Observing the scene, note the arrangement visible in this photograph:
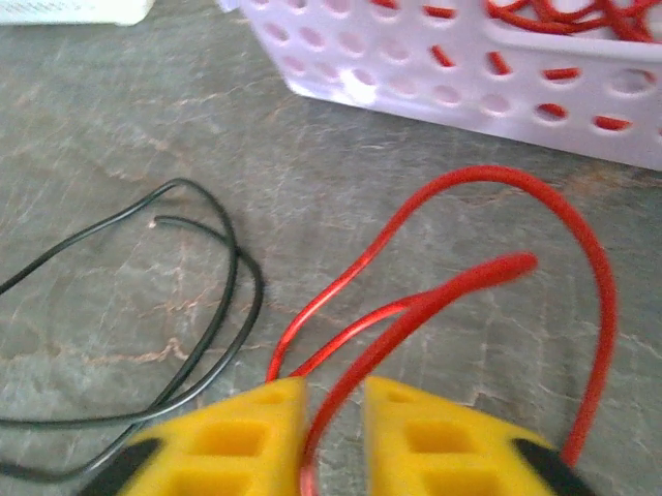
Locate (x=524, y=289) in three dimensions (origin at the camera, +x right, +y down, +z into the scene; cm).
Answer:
(5.5, 1.3, 11.7)

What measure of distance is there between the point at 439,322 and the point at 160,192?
0.414 feet

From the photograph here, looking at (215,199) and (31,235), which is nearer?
(215,199)

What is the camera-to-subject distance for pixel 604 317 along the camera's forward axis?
108 millimetres

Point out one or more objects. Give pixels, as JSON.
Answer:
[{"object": "red cable", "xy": [486, 274]}]

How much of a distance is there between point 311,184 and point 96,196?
11.1 cm

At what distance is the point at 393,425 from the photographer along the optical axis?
68 millimetres

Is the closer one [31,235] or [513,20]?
[513,20]

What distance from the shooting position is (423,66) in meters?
0.12

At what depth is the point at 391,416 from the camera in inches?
2.79

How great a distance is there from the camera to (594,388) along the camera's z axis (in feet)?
0.34

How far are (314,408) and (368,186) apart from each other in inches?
3.04

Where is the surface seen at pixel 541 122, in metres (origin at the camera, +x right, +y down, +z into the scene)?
(0.059, -0.035, 0.116)

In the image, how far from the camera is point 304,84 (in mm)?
159

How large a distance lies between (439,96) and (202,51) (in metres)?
0.14

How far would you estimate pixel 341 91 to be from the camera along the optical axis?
15.1 cm

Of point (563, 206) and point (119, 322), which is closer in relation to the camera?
point (563, 206)

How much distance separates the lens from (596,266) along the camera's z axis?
4.47 inches
